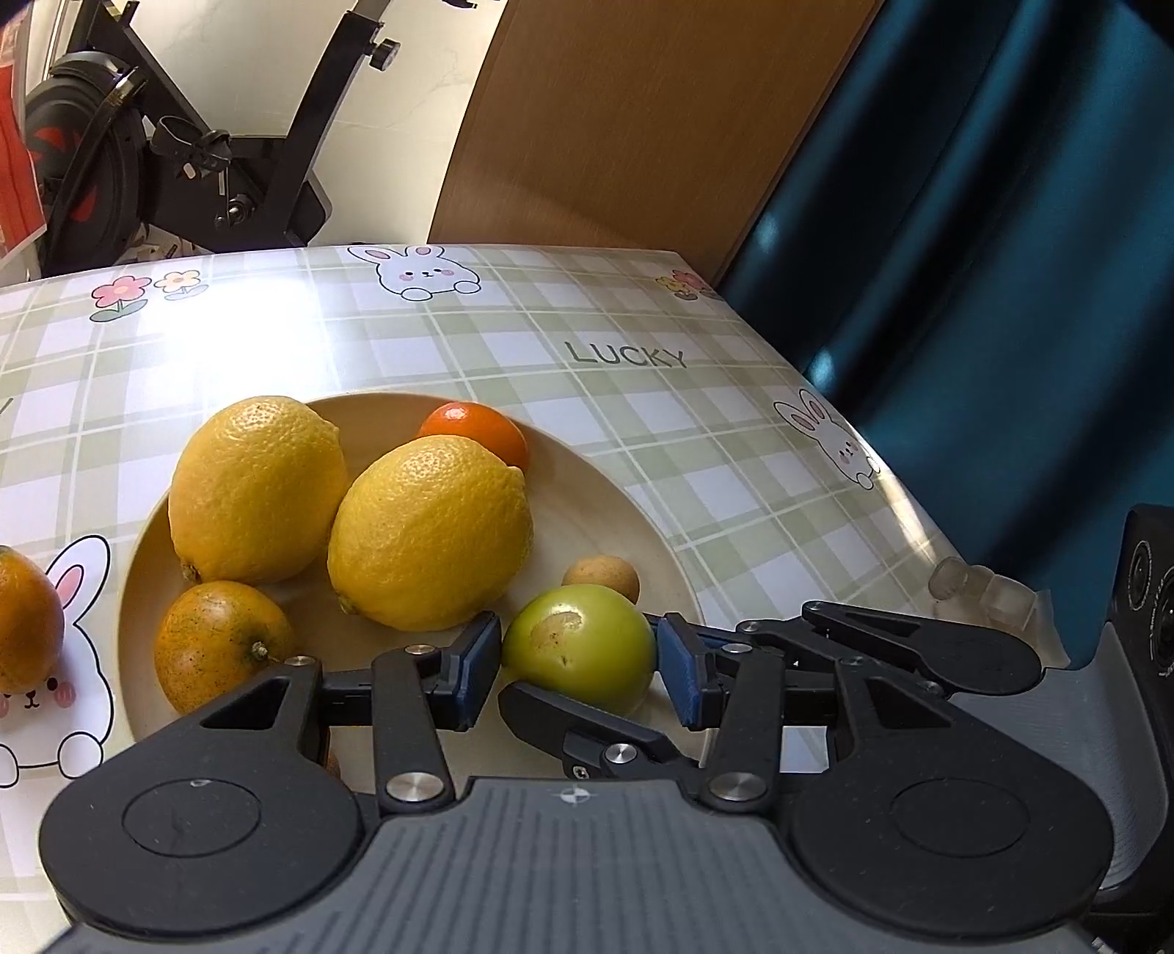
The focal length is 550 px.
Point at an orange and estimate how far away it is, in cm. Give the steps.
Pixel: (462, 419)
Opposite edges: (429, 414), (527, 445)
Size in pixels = √((527 - 429)² + (445 - 414)²) = 103 px
Actual size ≈ 3.8 cm
Distance from the camera = focal length · actual size / size in pixels = 550 · 3.8 / 103 = 20.3 cm
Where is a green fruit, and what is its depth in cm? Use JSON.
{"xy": [577, 641], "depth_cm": 14.2}
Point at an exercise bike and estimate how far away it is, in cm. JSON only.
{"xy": [165, 183], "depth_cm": 66.1}
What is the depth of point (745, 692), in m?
0.09
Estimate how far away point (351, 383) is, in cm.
24.2
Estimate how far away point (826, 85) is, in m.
0.38
